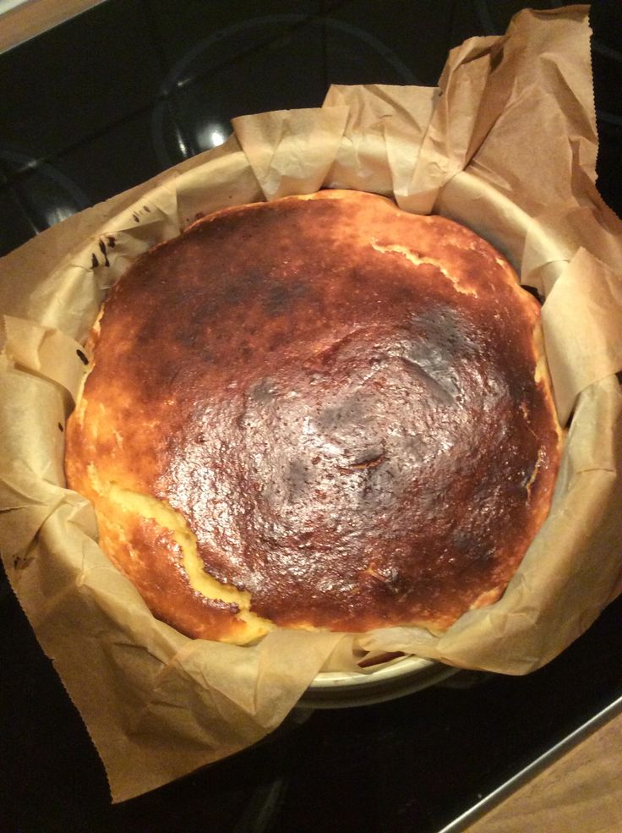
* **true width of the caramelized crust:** 23.5 centimeters
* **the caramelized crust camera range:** 58.7 centimeters
